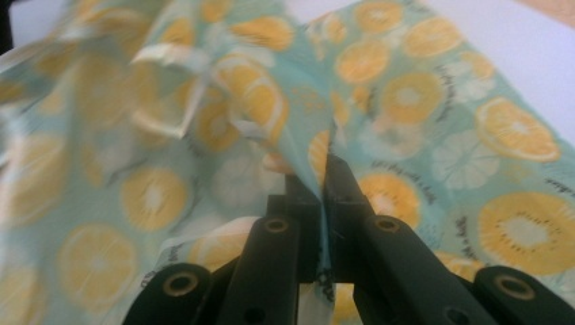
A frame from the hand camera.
What's the z-distance of point (539,263) from the camera?
=> 15.4 centimetres
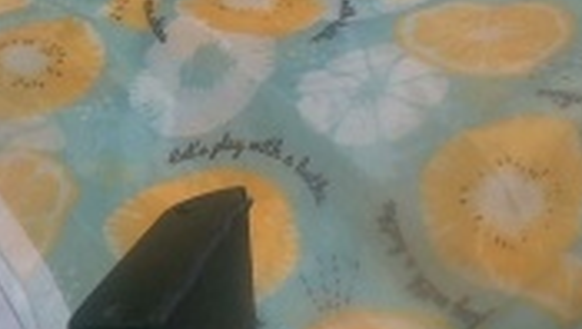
What's the z-distance of point (227,284) from the camera?
=> 9.3 centimetres
